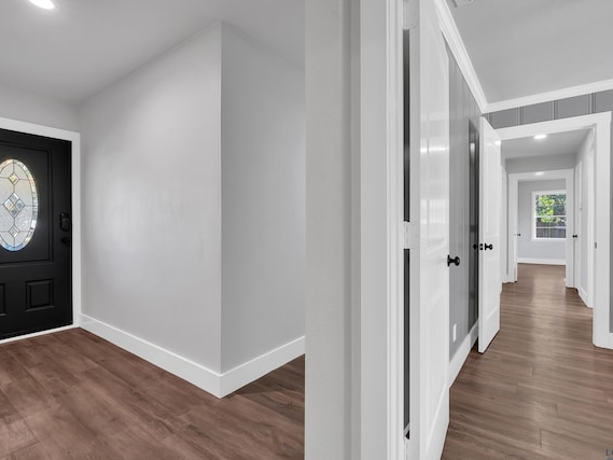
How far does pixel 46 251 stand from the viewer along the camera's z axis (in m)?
3.44

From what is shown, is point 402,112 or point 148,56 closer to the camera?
point 402,112

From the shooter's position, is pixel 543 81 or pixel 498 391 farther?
pixel 543 81

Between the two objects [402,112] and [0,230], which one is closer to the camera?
[402,112]

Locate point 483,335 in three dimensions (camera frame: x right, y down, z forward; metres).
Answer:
(1.56, 0.93, 2.75)

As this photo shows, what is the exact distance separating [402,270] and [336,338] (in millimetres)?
320

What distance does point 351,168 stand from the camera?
1.07 meters

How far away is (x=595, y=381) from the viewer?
224 cm

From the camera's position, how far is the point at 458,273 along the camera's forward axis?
2.45m

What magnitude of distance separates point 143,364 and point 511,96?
14.2 feet

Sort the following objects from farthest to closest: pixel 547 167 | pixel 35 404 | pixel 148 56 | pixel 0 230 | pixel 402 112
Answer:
1. pixel 547 167
2. pixel 0 230
3. pixel 148 56
4. pixel 35 404
5. pixel 402 112

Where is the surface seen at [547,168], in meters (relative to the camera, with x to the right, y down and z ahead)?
(4.79, -1.22, 6.18)

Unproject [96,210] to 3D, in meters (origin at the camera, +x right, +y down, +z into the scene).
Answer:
(-2.21, -0.20, 3.36)

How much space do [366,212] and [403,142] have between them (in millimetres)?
330

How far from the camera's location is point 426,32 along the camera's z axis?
1.19m

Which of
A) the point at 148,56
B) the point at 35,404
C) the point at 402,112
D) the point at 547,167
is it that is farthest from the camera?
the point at 547,167

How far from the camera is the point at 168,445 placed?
1.66 metres

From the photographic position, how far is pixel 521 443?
1621mm

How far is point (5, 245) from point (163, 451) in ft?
9.60

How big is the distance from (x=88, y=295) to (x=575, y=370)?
15.2ft

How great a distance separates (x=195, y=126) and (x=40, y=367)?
232 cm

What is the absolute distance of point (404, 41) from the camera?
1.25 metres

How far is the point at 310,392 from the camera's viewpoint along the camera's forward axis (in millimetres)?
1101
